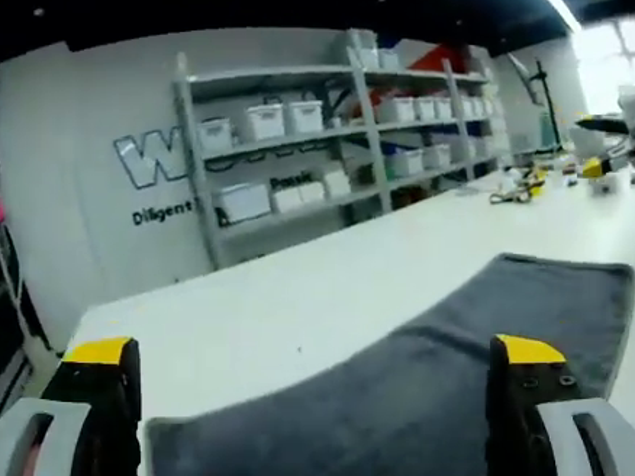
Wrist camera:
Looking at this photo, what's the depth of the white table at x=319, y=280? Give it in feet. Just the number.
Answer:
2.4
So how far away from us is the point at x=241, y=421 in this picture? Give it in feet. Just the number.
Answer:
1.0
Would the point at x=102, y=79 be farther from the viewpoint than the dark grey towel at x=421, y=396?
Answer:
Yes
